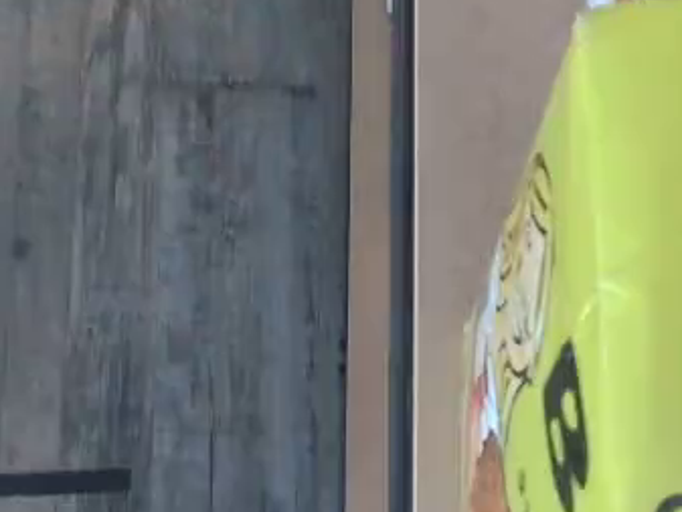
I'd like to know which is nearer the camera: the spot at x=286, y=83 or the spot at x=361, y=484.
spot at x=361, y=484
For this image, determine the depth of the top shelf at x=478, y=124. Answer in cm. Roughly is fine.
31
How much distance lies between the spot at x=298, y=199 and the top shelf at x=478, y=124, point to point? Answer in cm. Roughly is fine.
78
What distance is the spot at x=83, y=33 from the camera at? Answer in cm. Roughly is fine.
114
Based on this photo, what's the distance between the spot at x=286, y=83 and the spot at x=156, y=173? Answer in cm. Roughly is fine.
14
